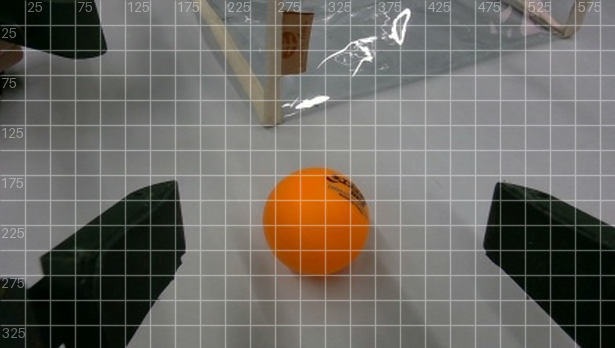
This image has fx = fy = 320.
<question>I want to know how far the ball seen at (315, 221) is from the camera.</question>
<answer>That's 0.102 m.</answer>
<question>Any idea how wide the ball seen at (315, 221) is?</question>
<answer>It measures about 0.038 m.</answer>
